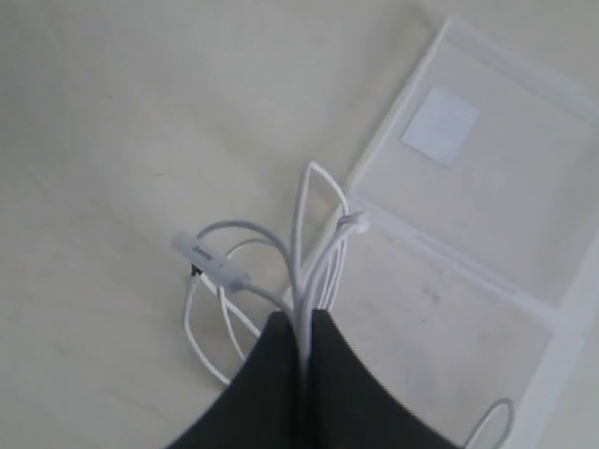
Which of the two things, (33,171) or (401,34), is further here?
(401,34)

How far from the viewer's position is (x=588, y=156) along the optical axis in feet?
0.735

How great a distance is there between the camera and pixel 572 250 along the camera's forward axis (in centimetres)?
21.8

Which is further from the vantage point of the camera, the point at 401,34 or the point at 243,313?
the point at 401,34

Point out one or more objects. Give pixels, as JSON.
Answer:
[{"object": "white earphone cable", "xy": [320, 254]}, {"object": "clear case", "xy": [493, 190]}]

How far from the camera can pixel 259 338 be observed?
10.2 cm

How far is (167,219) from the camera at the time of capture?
20.5cm

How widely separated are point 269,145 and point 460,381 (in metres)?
0.126

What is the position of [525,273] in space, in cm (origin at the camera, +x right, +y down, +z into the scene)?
(9.6, 2.1, 21.4)

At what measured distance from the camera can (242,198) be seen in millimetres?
208

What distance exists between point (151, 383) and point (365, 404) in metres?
0.142

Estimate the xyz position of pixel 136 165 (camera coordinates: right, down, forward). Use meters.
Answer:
(-0.068, -0.025, 0.206)

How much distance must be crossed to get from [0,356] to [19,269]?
0.034 meters

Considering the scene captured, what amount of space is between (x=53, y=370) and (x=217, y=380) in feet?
0.209

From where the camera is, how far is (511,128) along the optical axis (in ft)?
0.728

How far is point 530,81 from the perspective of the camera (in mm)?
226

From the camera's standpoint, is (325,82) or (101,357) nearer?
(101,357)

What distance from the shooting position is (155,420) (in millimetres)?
196
